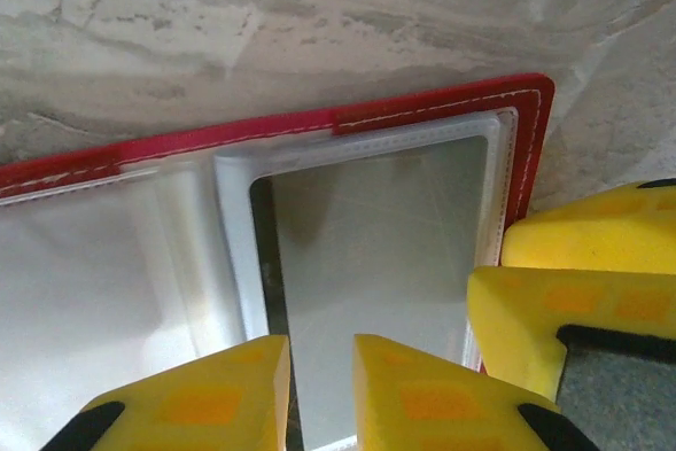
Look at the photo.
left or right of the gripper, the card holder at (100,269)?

left

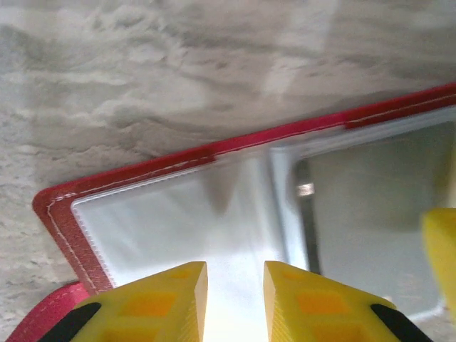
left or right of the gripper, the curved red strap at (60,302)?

left

